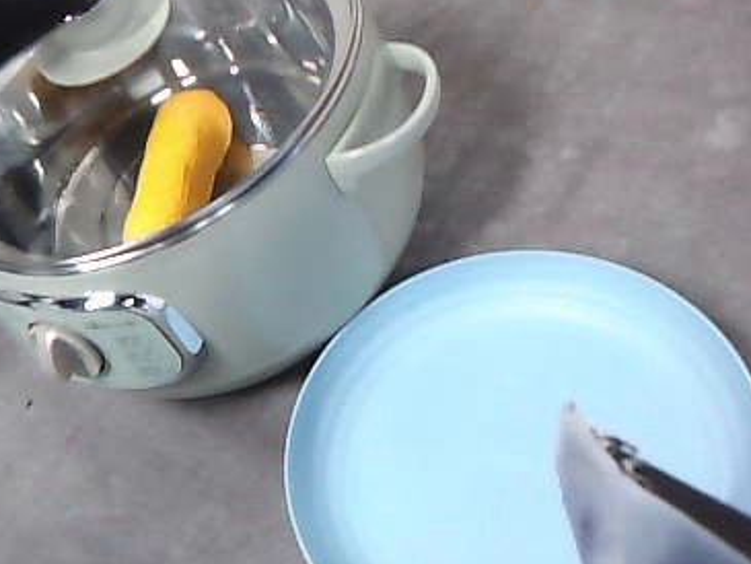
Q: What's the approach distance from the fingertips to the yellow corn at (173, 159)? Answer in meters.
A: 0.364 meters
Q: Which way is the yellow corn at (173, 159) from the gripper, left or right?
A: left
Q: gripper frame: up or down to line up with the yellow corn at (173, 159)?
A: down
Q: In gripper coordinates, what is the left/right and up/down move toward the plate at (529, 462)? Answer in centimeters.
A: 12.5 centimeters right, then 15.4 centimeters down
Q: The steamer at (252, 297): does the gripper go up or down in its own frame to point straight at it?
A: down
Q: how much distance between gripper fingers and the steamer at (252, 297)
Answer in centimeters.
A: 28.7 centimeters
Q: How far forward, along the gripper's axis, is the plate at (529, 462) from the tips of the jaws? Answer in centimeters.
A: 23.5 centimeters
